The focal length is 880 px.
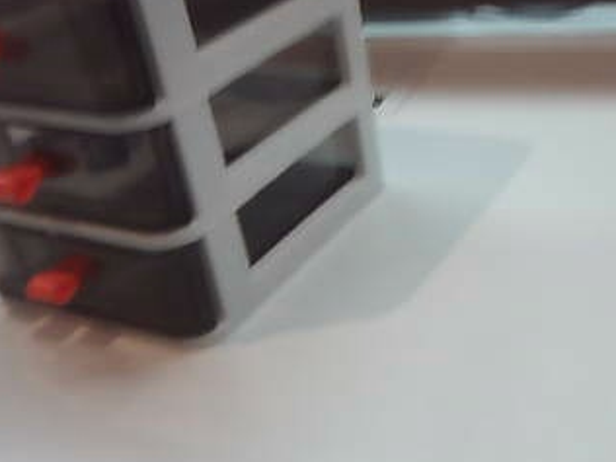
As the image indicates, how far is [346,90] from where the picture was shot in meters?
0.438

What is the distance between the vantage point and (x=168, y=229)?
35.3 centimetres

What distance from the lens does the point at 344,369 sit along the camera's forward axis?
35.6 cm

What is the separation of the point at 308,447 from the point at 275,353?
6.1cm

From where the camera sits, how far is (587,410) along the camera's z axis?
309mm

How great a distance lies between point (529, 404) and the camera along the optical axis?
318 millimetres

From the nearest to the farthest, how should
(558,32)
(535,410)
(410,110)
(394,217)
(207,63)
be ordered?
(535,410) → (207,63) → (394,217) → (410,110) → (558,32)

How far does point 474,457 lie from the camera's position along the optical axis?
11.85 inches

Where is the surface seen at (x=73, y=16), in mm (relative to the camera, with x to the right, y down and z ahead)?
(-77, -71, 314)

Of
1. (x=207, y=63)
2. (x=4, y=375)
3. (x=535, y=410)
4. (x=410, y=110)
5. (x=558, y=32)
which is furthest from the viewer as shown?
(x=558, y=32)

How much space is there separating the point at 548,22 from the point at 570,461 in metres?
0.476

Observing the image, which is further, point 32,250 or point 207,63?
point 32,250

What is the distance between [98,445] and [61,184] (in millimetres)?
103

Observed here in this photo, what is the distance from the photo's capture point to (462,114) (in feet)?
1.840

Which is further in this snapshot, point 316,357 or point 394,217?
point 394,217

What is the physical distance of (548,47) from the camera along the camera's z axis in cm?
64.0

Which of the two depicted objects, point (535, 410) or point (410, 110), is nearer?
point (535, 410)

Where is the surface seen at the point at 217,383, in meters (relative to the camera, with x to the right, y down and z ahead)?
(-0.036, 0.062, 0.364)

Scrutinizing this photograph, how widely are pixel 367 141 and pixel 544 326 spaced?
15.1cm

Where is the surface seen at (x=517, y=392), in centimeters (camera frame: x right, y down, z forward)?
(7.9, 6.1, 32.5)

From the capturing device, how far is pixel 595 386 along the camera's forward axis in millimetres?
320

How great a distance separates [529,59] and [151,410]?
397 millimetres

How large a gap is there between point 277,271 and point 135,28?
139 millimetres
